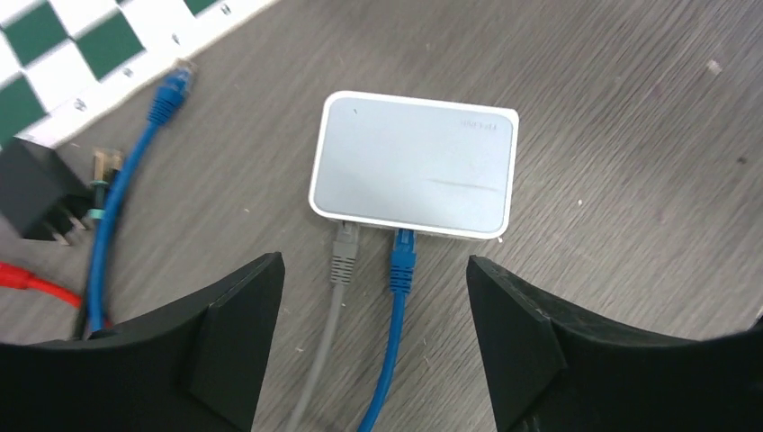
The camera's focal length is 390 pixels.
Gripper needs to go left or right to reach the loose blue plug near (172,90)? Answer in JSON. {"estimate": "left"}
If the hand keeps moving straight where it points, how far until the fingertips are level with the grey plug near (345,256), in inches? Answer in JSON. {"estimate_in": 1.3}
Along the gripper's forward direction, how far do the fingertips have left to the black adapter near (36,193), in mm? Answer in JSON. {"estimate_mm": 65}
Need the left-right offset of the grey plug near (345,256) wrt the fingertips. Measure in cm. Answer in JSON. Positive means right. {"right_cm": -1.6}
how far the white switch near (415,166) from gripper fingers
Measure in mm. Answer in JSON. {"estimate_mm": 72}
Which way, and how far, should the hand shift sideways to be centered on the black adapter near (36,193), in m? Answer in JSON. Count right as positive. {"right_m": -0.186}
